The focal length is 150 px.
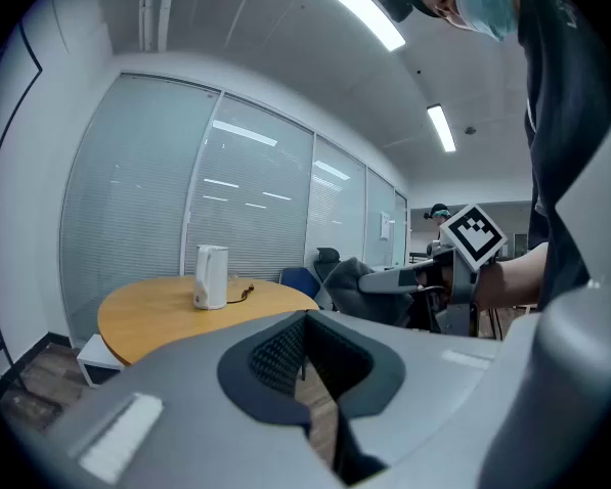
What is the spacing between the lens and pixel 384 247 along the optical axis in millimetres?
2690

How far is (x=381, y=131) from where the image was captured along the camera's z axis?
8.409 feet

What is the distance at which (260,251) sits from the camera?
4.384 feet

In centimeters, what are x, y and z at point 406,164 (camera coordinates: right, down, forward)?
(281.6, -222.2, 349.6)

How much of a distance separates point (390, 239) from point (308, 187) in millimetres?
2156

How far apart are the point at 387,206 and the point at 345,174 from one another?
1.314 metres

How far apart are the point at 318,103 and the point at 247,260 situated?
7.082ft

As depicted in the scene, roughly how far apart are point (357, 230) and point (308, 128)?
4.883 feet

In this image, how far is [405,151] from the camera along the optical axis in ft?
10.311

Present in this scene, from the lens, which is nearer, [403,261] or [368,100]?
[368,100]

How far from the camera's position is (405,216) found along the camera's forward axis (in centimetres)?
349.9

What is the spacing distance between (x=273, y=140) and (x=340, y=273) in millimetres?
1566

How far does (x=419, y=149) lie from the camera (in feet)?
9.562

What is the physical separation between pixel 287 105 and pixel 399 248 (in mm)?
3471

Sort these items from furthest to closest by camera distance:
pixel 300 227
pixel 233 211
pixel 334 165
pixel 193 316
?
pixel 334 165 → pixel 300 227 → pixel 233 211 → pixel 193 316

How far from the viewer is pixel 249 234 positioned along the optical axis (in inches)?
50.03

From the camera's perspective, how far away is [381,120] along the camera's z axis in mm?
2413

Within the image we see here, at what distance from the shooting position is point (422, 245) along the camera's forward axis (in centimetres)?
366.4

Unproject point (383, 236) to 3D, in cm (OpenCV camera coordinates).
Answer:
(142.8, -13.3, 264.5)

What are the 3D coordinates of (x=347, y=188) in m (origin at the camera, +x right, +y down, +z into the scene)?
(0.568, -0.757, 1.971)

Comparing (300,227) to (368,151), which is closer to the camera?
(300,227)

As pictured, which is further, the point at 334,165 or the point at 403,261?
the point at 403,261

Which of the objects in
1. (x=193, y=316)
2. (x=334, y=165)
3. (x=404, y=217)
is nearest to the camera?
(x=193, y=316)
